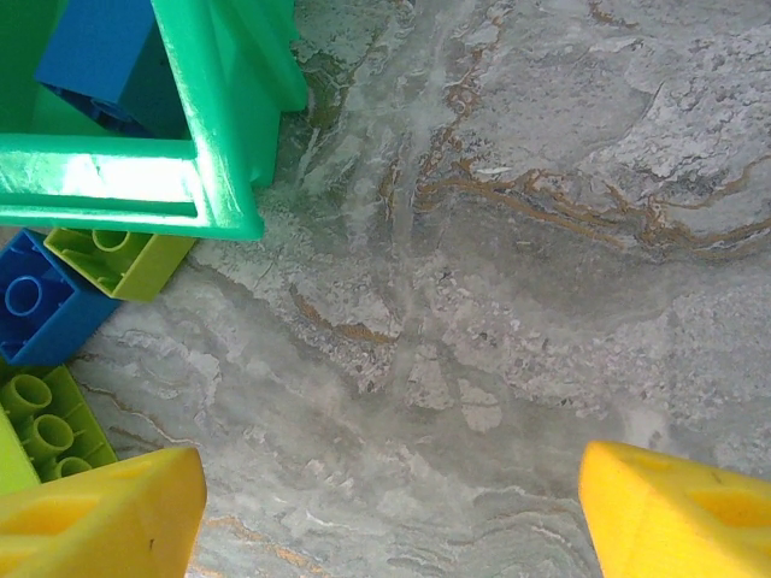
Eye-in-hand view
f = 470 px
<question>To move the blue lego at column 101, row 54 toward the middle of the image, do I slide it right or left?</question>
<answer>right</answer>
<question>If the gripper needs to retreat from the blue lego at column 101, row 54, does it go left or right from the camera's viewpoint?</question>
<answer>right</answer>
